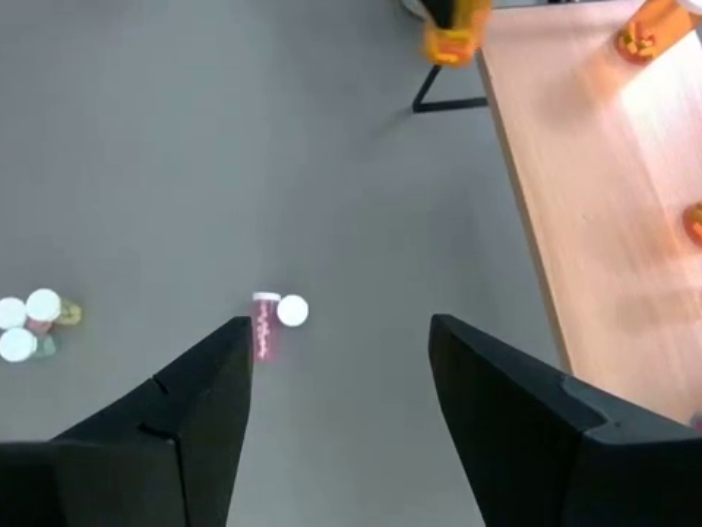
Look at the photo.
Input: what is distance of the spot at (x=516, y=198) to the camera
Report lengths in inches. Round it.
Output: about 15 in
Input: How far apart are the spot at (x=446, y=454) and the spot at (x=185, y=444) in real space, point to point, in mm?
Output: about 435 mm
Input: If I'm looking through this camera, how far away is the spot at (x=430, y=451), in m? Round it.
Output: about 0.45 m
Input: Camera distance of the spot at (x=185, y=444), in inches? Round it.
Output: about 2 in
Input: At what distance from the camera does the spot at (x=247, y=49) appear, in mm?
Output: about 527 mm
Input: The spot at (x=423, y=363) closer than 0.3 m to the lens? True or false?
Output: false
